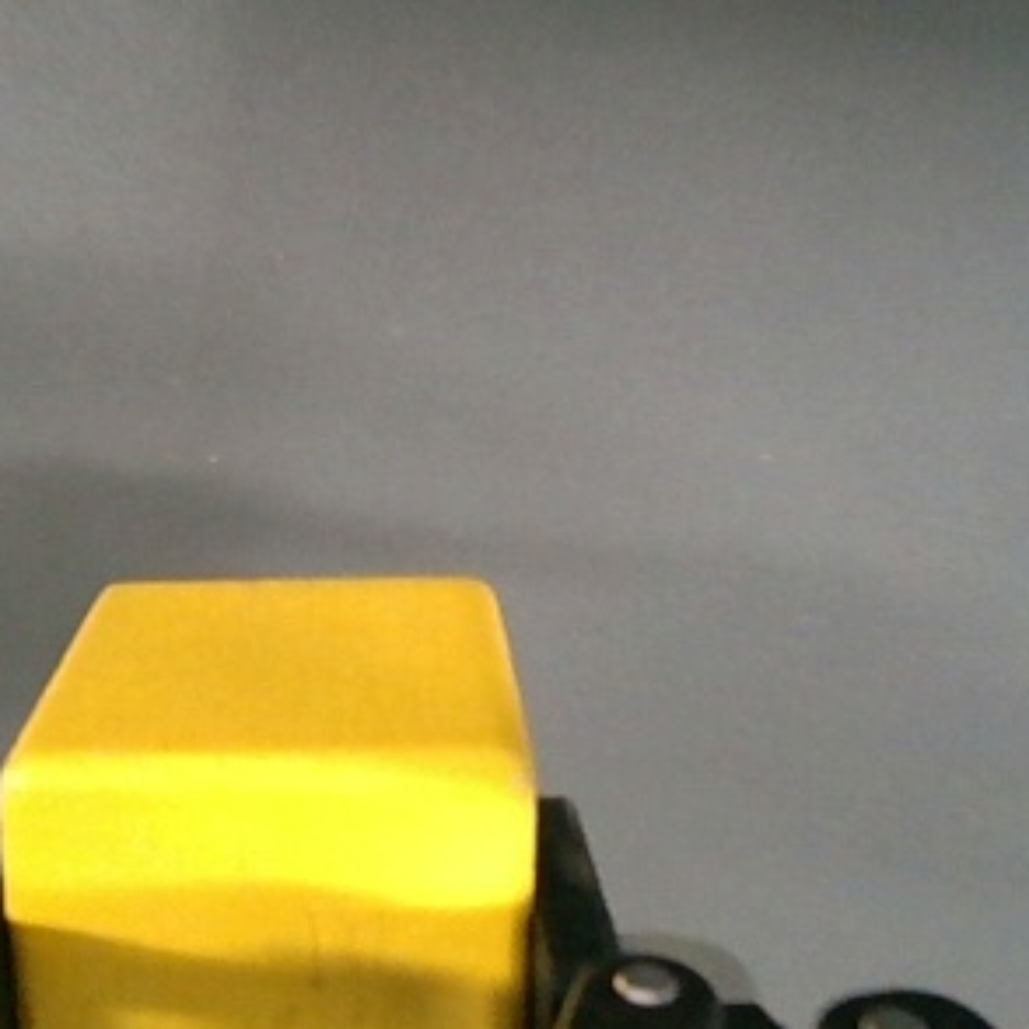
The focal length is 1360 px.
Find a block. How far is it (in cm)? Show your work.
Position in the image: (264, 932)
Opposite edges: (1, 897), (533, 897)
Span in the image = 533 - 1 = 532 px
True span ≈ 4.9 cm
Depth = focal length · true span / span in the image = 1360 · 4.9 / 532 = 12.5 cm
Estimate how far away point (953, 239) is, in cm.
28.8
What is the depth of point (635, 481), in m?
0.30
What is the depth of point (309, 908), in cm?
12.2
